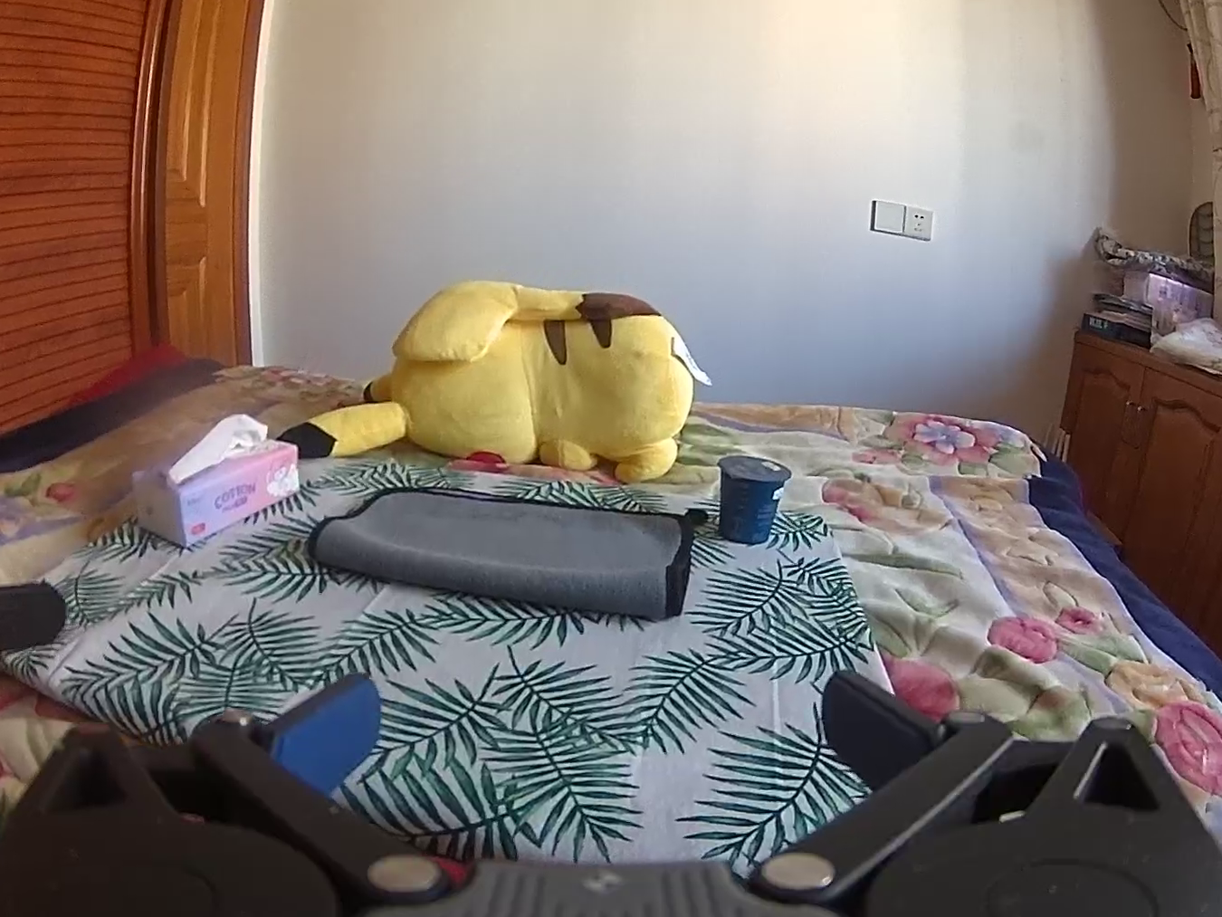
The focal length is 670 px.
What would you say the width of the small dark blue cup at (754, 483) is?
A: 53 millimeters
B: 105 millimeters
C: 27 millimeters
A
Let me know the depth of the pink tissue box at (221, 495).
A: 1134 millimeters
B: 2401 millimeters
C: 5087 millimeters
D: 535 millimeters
D
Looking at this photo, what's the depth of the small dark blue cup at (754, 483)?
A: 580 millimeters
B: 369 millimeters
A
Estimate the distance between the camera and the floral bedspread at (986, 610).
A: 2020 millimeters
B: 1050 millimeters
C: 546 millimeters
C
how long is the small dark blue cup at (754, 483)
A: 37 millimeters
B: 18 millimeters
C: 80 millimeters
C
